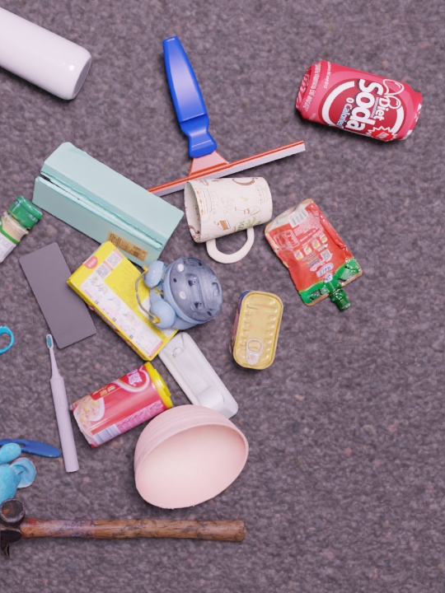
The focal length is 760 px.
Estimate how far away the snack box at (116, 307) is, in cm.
98.8
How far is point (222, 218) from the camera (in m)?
0.945
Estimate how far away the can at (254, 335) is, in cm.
99.4
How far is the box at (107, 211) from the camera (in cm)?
98.7
